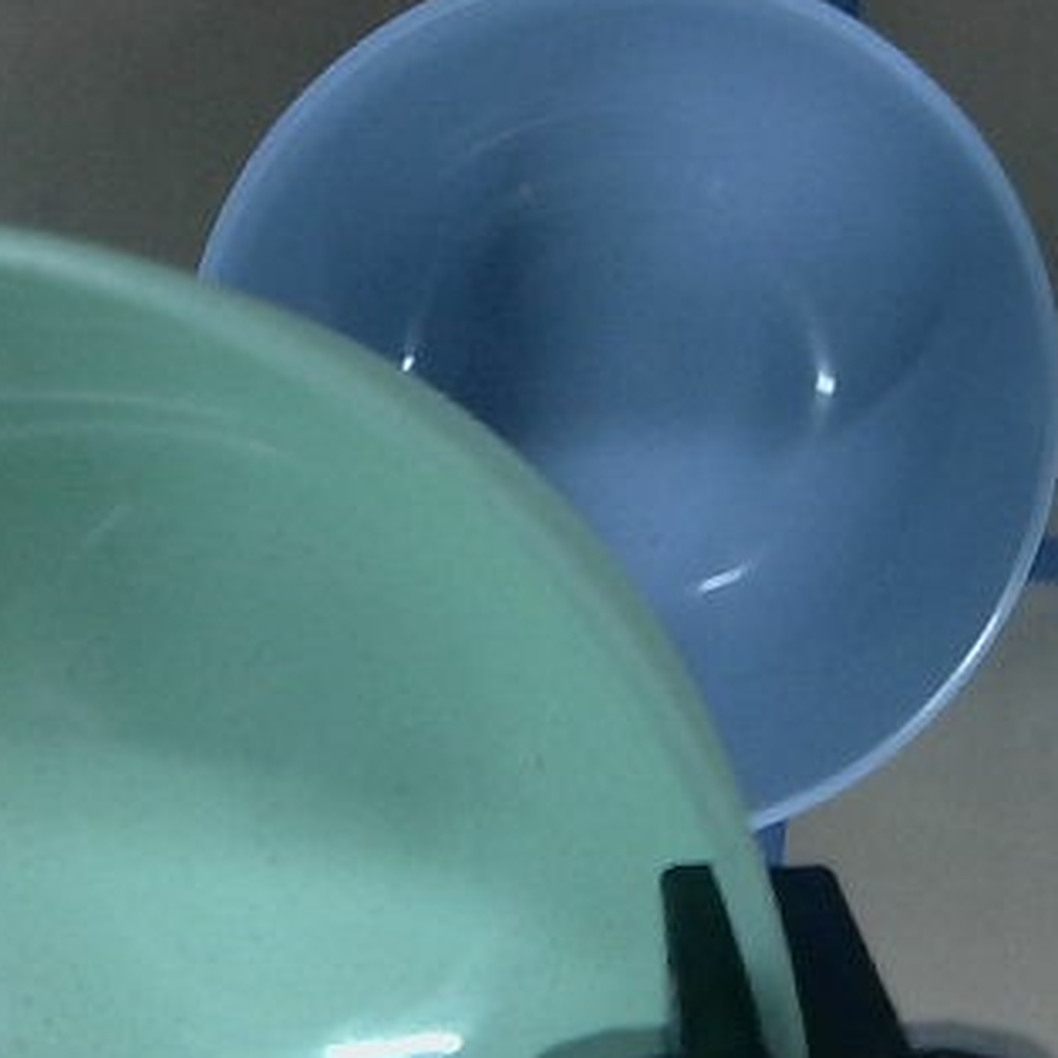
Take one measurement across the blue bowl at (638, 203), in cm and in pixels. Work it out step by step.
Real span ≈ 14.3 cm
Opposite edges: (406, 15), (1006, 615)
Span in pixels = √((1006 - 406)² + (615 - 15)²) = 849 px
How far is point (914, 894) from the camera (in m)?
0.345
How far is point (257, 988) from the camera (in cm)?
18.8
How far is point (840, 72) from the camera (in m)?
0.269
